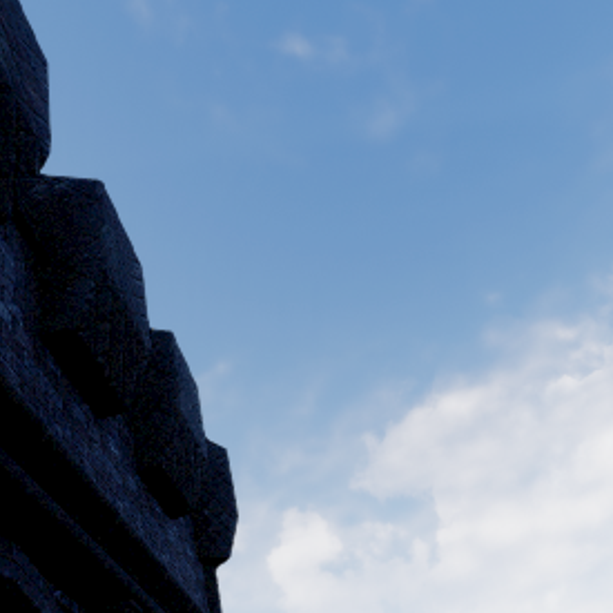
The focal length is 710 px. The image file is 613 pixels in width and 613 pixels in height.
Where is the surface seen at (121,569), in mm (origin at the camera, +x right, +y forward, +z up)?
(-1549, 7229, -2376)

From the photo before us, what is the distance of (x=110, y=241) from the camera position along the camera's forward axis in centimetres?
708

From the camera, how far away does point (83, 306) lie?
6441 mm

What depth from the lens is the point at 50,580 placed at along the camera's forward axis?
6.68 metres

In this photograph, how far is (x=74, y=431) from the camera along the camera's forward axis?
659 centimetres

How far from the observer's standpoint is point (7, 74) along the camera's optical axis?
5192 mm

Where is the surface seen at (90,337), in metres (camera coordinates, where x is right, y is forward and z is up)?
(-1.67, 6.53, -0.23)

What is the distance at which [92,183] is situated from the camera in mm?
7350

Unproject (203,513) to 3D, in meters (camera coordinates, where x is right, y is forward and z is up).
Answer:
(-1.27, 10.90, -2.90)

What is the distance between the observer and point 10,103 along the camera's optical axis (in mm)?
5237

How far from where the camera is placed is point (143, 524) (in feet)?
26.4

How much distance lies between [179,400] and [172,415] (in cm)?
21

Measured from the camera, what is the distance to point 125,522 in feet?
23.6
